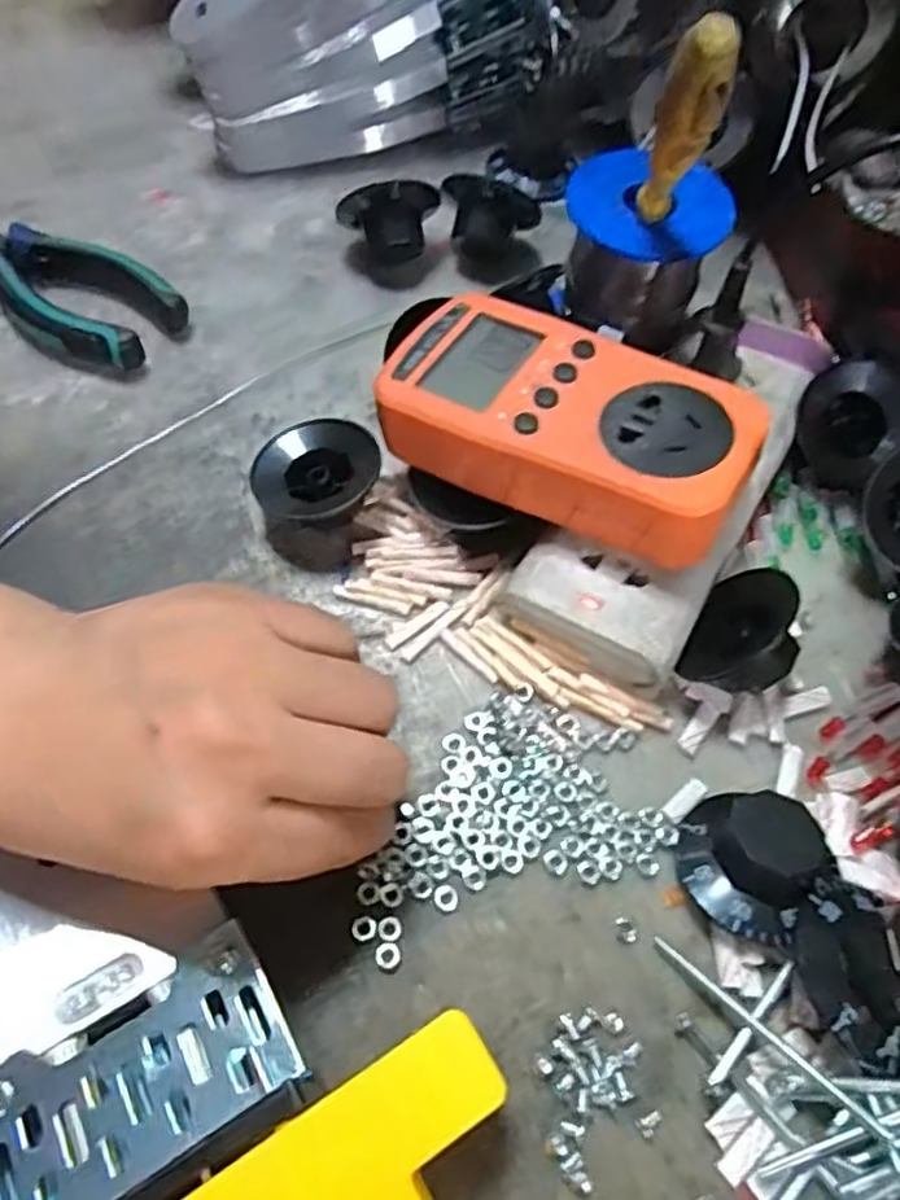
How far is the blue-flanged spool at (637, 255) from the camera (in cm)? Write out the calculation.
Edges: (644, 149), (644, 351)
Real size ≈ 8.4 cm
Size in the image = 351 - 149 = 202 px
Focal length ≈ 790 px
Distance = focal length * real size / size in the image = 790 * 8.4 / 202 = 32.9 cm
